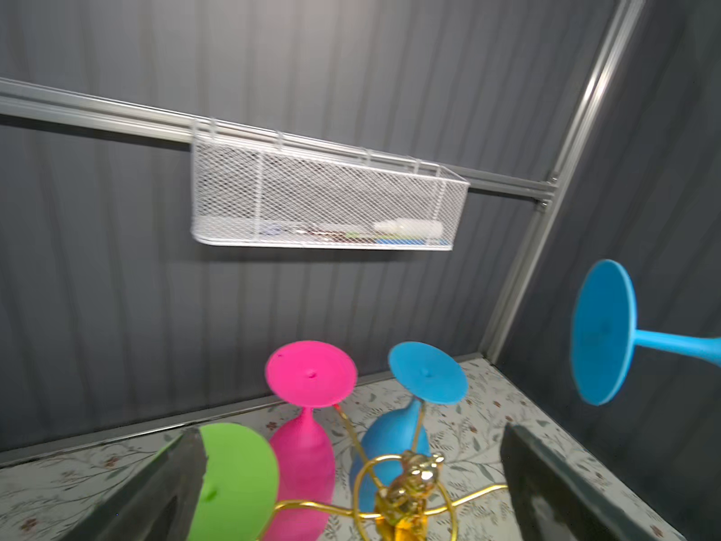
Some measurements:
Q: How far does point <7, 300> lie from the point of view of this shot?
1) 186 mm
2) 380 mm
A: 2)
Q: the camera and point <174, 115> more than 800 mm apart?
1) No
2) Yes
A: 1)
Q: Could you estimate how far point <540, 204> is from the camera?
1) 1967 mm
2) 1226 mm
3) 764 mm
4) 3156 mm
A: 3)
